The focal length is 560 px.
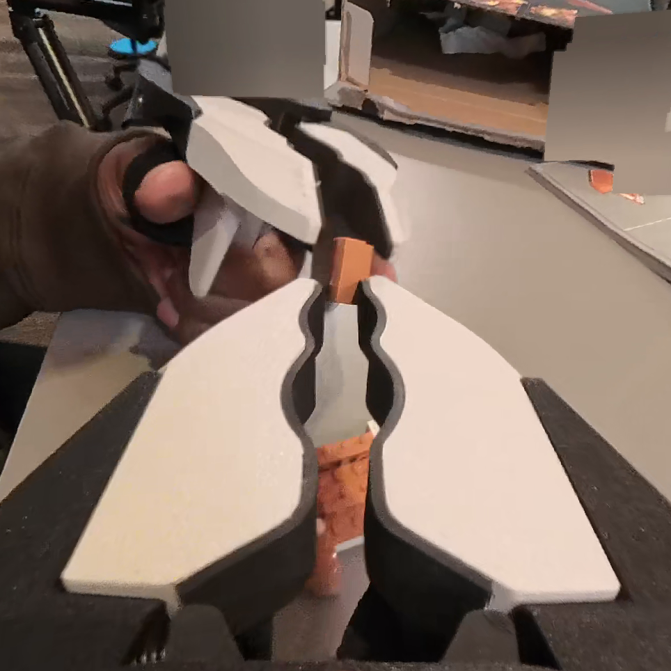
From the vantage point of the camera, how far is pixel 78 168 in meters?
0.27

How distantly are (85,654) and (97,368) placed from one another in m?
0.23

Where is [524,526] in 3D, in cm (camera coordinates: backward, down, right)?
(-7.2, 2.4, 2.4)

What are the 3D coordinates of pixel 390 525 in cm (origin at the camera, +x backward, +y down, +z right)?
(-7.2, 2.4, 0.7)

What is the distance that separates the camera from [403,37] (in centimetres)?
63.3

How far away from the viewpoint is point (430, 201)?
0.40m

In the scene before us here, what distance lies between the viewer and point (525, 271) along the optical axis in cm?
34.7

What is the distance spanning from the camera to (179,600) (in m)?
0.06

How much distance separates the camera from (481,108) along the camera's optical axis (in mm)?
512

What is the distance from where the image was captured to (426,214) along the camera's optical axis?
385 millimetres

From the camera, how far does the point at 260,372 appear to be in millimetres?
96

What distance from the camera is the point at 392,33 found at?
64.2 centimetres

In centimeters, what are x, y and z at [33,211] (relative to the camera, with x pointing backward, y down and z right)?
(-28.1, -6.3, -15.0)
